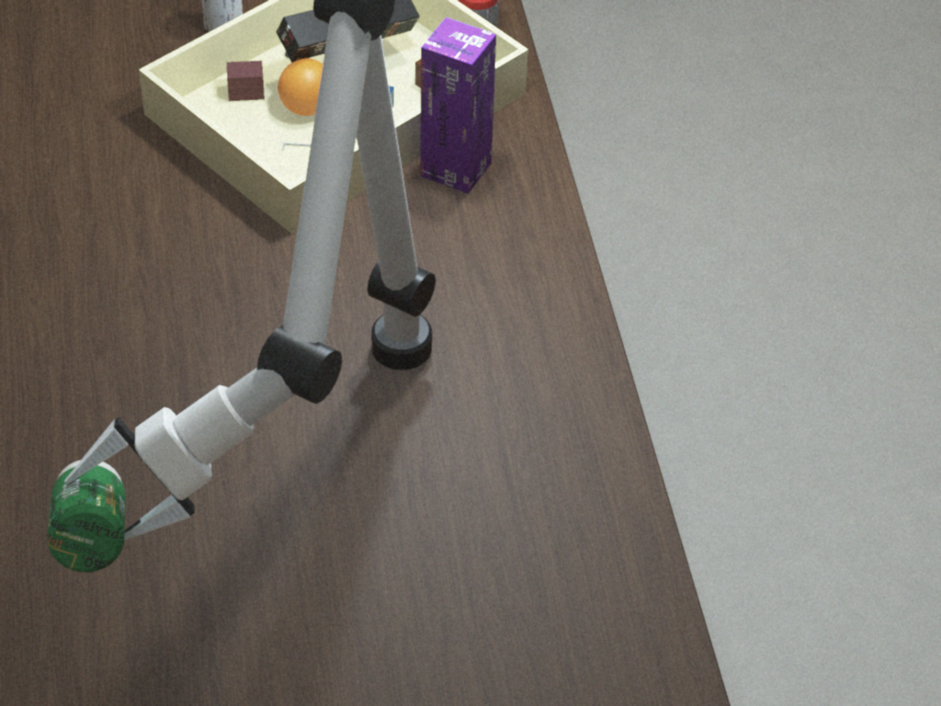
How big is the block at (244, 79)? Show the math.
True size ≈ 4.9 cm
Edges: (244, 62), (246, 99)
Size in the image = √((246 - 244)² + (99 - 62)²) = 37 px
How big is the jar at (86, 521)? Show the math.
True size ≈ 10.2 cm
Edges: (83, 572), (91, 468)
Size in the image = √((91 - 83)² + (572 - 468)²) = 104 px
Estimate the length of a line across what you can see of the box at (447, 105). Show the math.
True size ≈ 9.0 cm
Edges: (420, 104), (492, 107)
Size in the image = √((492 - 420)² + (107 - 104)²) = 72 px
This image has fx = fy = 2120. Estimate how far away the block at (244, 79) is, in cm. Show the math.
Distance from the camera = focal length · true size / size in the image = 2120 · 4.9 / 37 = 280.8 cm
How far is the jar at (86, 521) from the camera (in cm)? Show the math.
Distance from the camera = focal length · true size / size in the image = 2120 · 10.2 / 104 = 207.9 cm
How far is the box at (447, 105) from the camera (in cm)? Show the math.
Distance from the camera = focal length · true size / size in the image = 2120 · 9.0 / 72 = 265.0 cm
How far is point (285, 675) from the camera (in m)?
2.176
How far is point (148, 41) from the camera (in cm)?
286.2
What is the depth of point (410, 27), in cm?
280.4
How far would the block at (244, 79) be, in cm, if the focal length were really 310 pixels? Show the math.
Distance from the camera = focal length · true size / size in the image = 310 · 4.9 / 37 = 41.1 cm
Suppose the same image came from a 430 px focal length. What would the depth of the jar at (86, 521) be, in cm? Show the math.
Distance from the camera = focal length · true size / size in the image = 430 · 10.2 / 104 = 42.2 cm
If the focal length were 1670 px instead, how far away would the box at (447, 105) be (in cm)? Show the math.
Distance from the camera = focal length · true size / size in the image = 1670 · 9.0 / 72 = 208.8 cm
